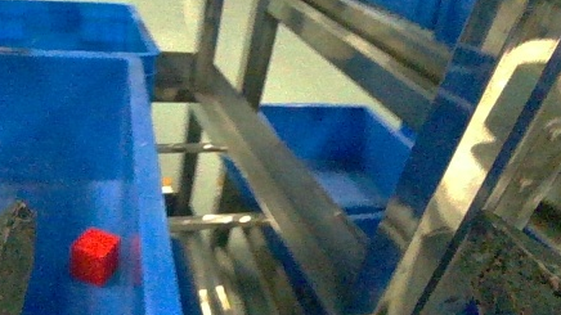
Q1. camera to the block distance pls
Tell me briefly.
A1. 0.474 m or so.

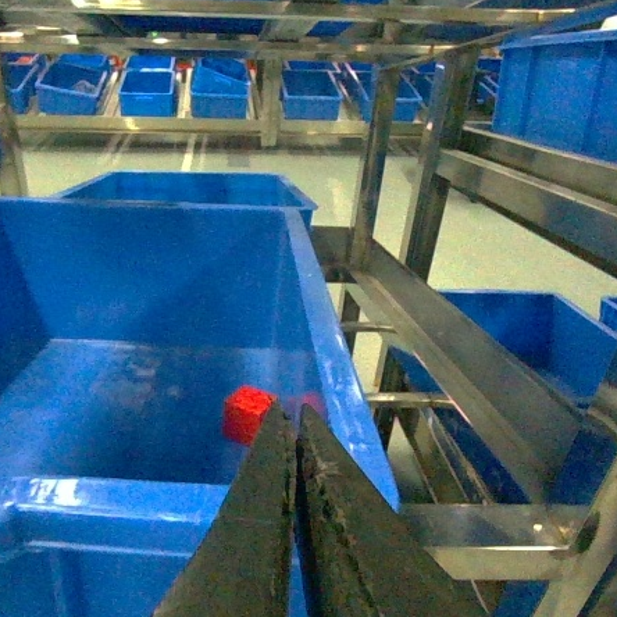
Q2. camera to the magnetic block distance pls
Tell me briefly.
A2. 0.474 m or so.

